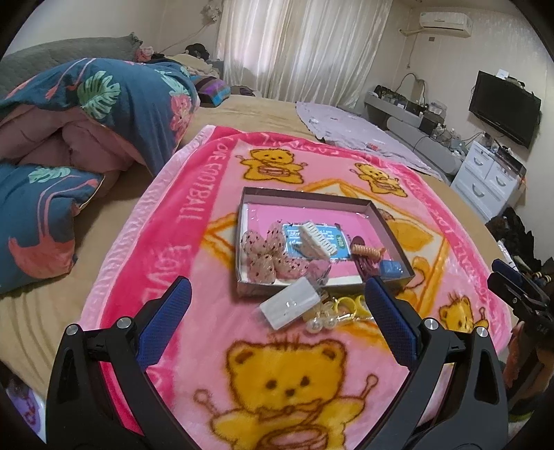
What is the true 3D distance from the pink spotted bow located at 268,254 to the point located at 317,239 in inches? Answer: The distance from the pink spotted bow located at 268,254 to the point located at 317,239 is 3.4 in.
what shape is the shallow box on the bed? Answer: rectangular
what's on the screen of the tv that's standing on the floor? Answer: the tv is actually mounted on the wall, and its screen is dark
So is the shallow grey box located at 305,196 further from the camera than 10 in, would you say? (yes/no) Answer: yes
How far off is the point located at 317,239 from whoever took this picture in inches? Answer: Judging by eye, the point located at 317,239 is 13.5 in from the camera.
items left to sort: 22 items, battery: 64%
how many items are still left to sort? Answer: there are 22 items left to sort.
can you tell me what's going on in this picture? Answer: a gripper with blue-padded fingers is over a bed with a pink bear-print blanket, where a shallow box of small items sits in a room with a wall-mounted tv.
